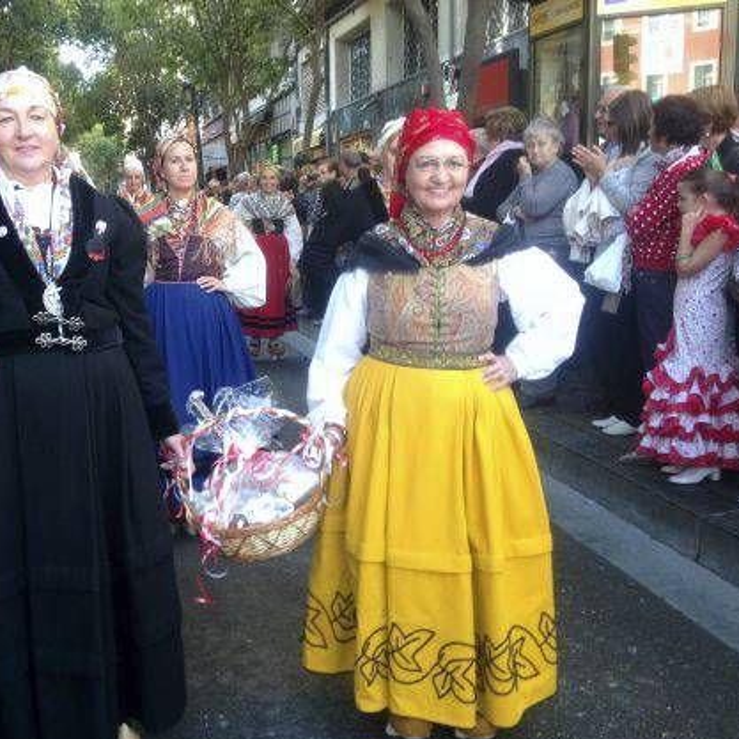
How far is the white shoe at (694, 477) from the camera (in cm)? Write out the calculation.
Opposite edges: (668, 477), (720, 476)
Physical size across the line of sight ~ 27.5 cm
Size in pixels = sqrt((720 - 668)**2 + (477 - 476)**2) = 52 px
Focal length ~ 990 px
Distance from the camera = focal length * physical size / size in pixels = 990 * 27.5 / 52 = 523.6 cm
